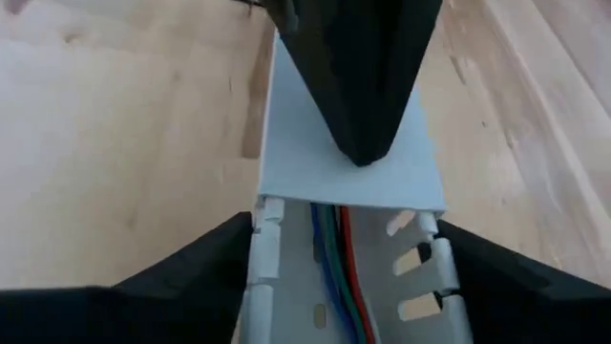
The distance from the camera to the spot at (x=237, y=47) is 7.4 inches.
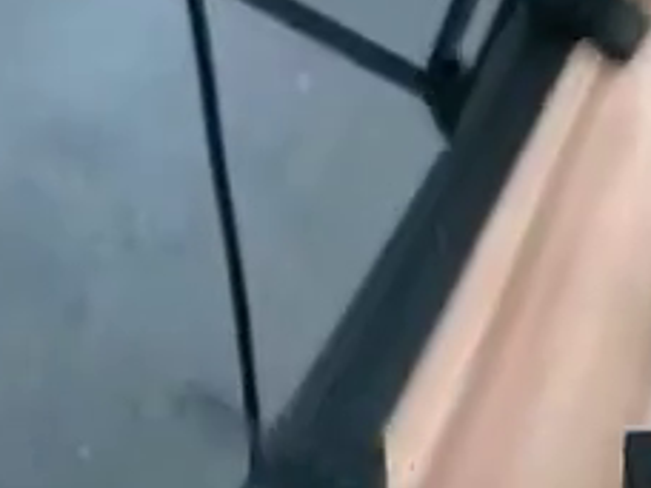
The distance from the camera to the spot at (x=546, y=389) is 8.2 inches.
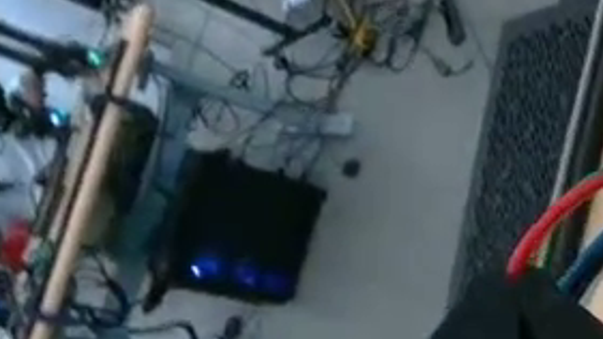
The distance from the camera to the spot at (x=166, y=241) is 105.0 inches.
